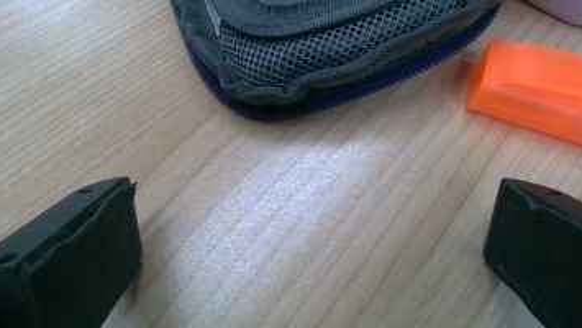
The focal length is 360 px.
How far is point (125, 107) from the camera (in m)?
0.115
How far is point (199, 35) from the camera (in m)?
0.115
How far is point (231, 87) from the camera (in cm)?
10.5
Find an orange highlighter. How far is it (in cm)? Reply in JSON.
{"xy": [558, 94], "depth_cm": 10.1}
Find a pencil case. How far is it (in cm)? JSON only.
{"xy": [328, 41], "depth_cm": 10.2}
